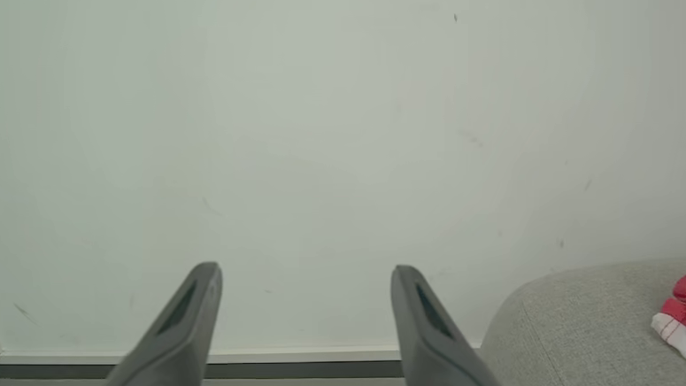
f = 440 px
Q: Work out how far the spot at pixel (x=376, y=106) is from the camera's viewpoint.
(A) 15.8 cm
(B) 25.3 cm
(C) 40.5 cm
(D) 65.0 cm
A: D
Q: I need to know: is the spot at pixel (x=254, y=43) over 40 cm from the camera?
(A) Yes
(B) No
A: A
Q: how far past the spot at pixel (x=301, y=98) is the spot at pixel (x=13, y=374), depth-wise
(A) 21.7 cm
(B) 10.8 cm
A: A
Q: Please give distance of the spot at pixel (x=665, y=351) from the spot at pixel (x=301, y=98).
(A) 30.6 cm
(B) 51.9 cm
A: B
